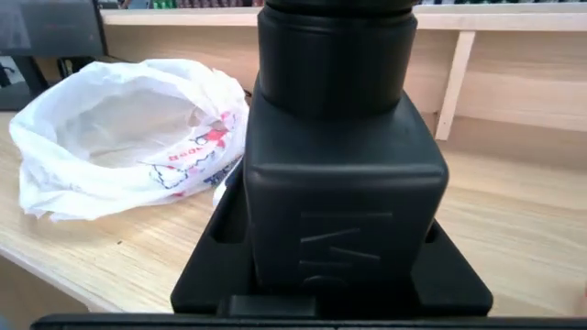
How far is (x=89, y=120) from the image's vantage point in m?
0.468

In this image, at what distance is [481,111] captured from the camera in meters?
0.495

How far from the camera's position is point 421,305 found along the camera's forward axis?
0.064m

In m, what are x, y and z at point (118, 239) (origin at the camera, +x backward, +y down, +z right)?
(-0.316, 0.077, -0.180)

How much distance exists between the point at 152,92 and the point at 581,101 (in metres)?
0.661

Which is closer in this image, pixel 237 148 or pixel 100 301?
pixel 100 301

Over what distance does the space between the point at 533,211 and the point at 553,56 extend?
0.811 feet

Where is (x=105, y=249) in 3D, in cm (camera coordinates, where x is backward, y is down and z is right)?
(-30.6, 8.5, -18.8)

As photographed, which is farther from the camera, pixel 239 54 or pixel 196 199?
pixel 239 54

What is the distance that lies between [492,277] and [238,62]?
0.595 metres

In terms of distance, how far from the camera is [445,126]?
1.484ft

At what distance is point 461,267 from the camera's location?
0.073m

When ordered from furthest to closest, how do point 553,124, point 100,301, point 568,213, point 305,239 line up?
point 553,124 > point 568,213 > point 100,301 > point 305,239

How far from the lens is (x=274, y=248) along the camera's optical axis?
0.203 feet

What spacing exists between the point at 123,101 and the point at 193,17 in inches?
7.70

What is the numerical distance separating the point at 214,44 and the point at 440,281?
69.6cm

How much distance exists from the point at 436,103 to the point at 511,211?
262 mm

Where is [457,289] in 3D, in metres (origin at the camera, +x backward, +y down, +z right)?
(-0.067, 0.028, 0.038)

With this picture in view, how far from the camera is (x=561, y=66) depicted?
0.416 meters

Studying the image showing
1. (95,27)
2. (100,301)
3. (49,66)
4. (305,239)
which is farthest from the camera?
(49,66)

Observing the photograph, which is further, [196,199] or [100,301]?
[196,199]

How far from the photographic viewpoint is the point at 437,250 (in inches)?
3.06

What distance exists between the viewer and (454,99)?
0.429 m
